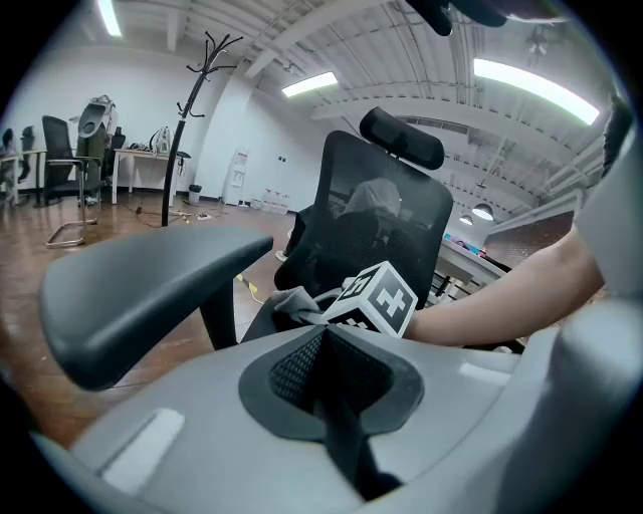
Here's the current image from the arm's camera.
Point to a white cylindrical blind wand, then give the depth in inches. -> White cylindrical blind wand not found
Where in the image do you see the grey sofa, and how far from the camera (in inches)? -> Can't see any grey sofa
